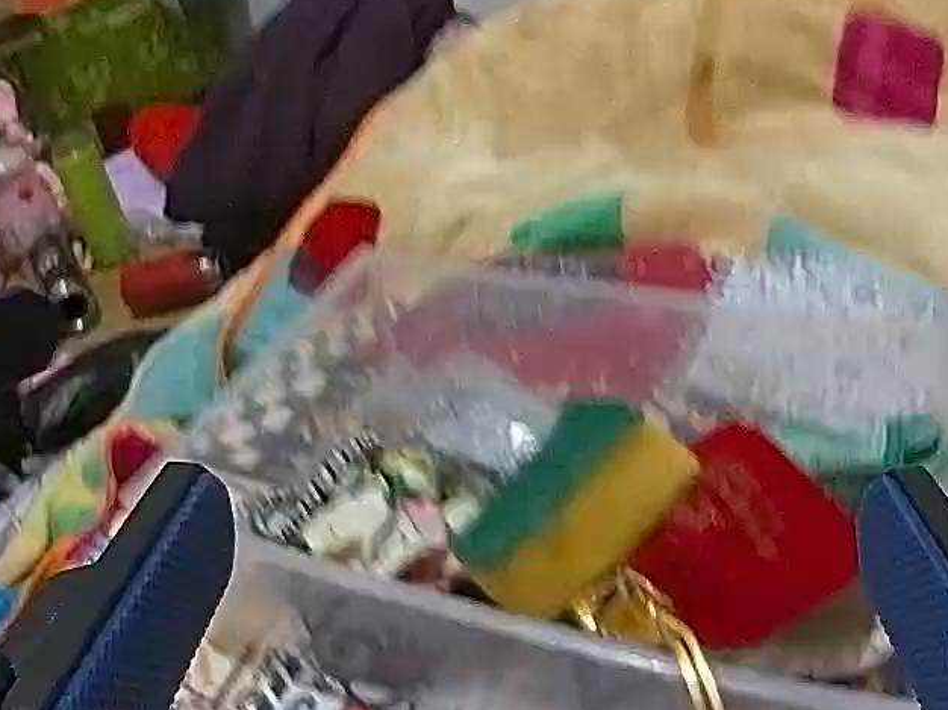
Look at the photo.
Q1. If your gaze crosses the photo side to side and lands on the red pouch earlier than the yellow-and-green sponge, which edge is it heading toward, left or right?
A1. left

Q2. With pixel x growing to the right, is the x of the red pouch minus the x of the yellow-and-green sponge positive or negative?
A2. positive

